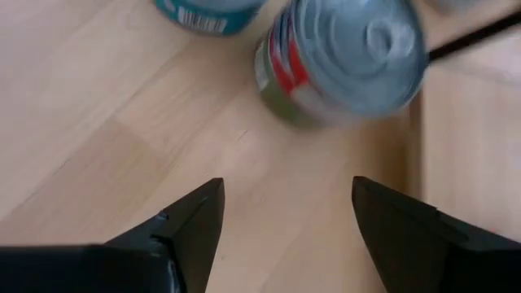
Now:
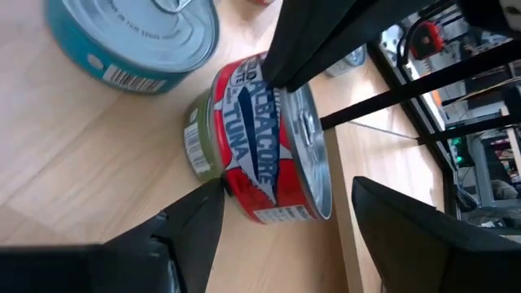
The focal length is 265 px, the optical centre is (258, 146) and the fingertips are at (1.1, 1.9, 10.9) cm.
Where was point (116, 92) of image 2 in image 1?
[190, 34]
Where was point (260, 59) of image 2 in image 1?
out of view
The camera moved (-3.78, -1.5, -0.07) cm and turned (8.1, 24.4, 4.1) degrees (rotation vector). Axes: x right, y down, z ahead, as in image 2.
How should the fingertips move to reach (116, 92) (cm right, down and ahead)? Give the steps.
Same point in image 1: (190, 34)
Lens distortion: small
Without the rotation = (190, 34) rotated by (-8.1, -24.4, -4.1) degrees = (45, 66)
Shift in x = 45 − 116 = -71 px
Pixels from centre = 45 − 258 = -213 px
Depth = (focal length × move right − pixels from centre × move ahead) ÷ shift = (265 × (-3.78) − (-213) × (-0.07)) ÷ (-71) = (-1001.7 − 14.91) ÷ (-71) = -1016.61 ÷ (-71) = 14.3 cm
Right of the camera = (x − centre x) × depth ÷ focal length = (116 − 258) × 14.3 ÷ 265 = -7.7 cm
Down from the camera = (y − centre y) × depth ÷ focal length = (92 − 146) × 14.3 ÷ 265 = -2.9 cm
Offset = (right, down, depth) − fingertips = (-7.7, -2.9, 14.3) − (1.1, 1.9, 10.9) = (-8.8, -4.8, 3.4) cm
If I closed now, would that point be between the fingertips? no
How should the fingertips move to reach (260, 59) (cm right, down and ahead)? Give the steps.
Same point in image 1: out of view, so can't triangulate
Depth by eye ≈ 10.7 cm
Right of the camera = (x − centre x) × depth ÷ focal length = (260 − 258) × 10.7 ÷ 265 = 0.1 cm
Down from the camera = (y − centre y) × depth ÷ focal length = (59 − 146) × 10.7 ÷ 265 = -3.5 cm
Offset = (right, down, depth) − fingertips = (0.1, -3.5, 10.7) − (1.1, 1.9, 10.9) = (-1.0, -5.4, -0.2) cm
If I closed now, would that point be between the fingertips? no
